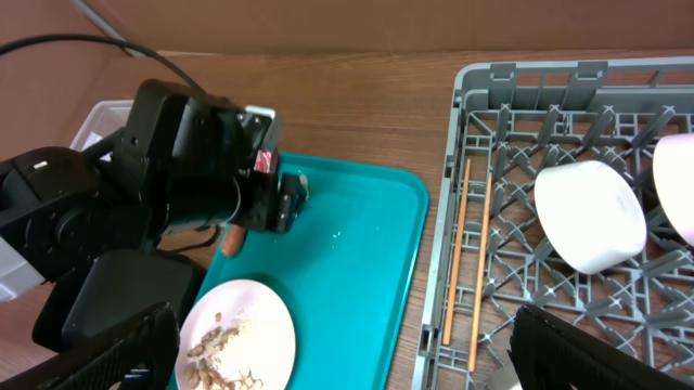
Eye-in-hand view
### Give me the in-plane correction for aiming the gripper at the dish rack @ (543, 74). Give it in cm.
The move is 24.0cm to the right and 2.7cm up.

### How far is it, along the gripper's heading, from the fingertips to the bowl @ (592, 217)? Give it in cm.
Still 21.5cm.

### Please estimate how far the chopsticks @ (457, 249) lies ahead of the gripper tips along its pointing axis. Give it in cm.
Approx. 29.7cm.

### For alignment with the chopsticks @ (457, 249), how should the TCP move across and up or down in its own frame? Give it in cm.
To center the chopsticks @ (457, 249) on the tool axis, the gripper moves 13.8cm to the right and 17.3cm down.

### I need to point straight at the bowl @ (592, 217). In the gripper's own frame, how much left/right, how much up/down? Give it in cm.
To line the gripper up with the bowl @ (592, 217) in its own frame, it should move 22.9cm to the right and 8.3cm down.

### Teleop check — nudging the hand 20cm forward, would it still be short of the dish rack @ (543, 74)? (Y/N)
Y

